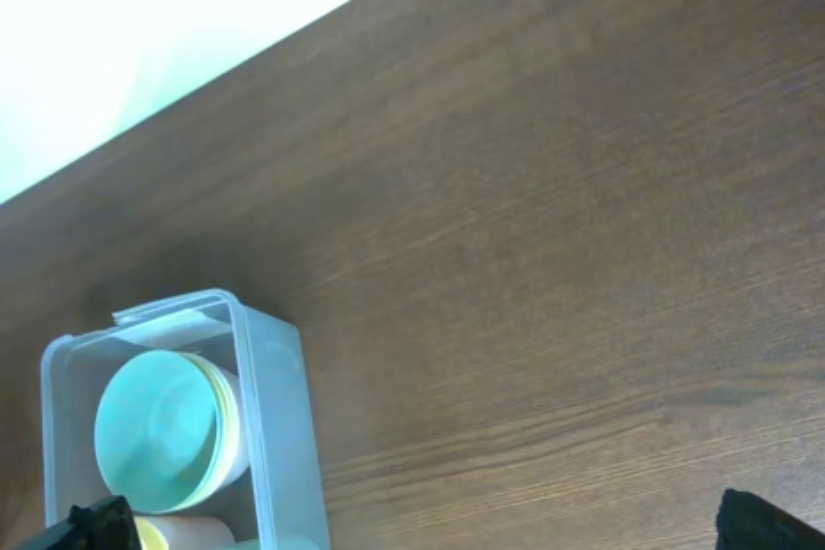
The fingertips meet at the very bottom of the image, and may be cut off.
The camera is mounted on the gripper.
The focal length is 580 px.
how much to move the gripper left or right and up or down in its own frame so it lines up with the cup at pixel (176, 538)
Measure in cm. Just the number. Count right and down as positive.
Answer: -16.4, 23.0
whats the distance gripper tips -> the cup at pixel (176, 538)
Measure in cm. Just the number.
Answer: 35.8
